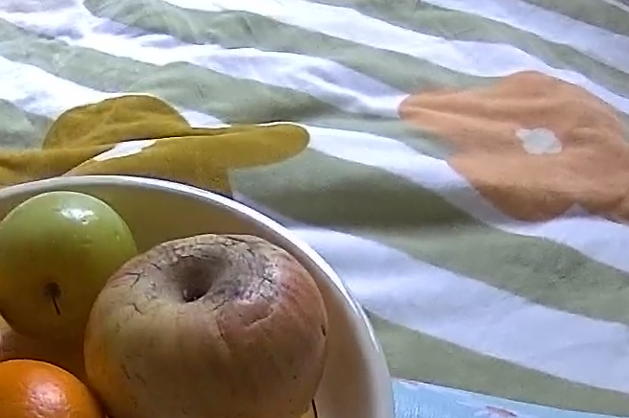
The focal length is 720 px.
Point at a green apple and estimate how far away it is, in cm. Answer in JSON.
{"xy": [51, 255], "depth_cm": 23.6}
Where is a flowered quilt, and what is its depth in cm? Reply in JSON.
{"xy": [563, 194], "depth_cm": 61.1}
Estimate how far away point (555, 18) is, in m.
0.87
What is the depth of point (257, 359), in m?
0.19
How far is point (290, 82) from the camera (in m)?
0.73
